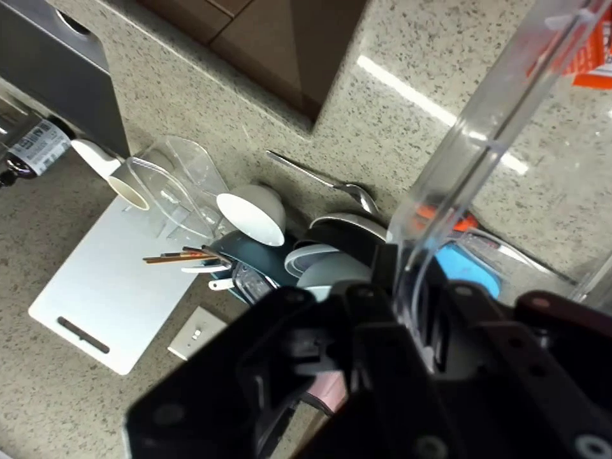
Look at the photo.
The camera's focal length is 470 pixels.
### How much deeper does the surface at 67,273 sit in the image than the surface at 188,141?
247 mm

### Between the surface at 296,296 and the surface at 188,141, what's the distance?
700 mm

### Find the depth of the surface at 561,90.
358 mm

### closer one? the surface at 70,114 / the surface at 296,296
the surface at 296,296

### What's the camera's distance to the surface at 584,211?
437 mm

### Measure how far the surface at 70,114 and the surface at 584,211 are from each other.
1013 mm

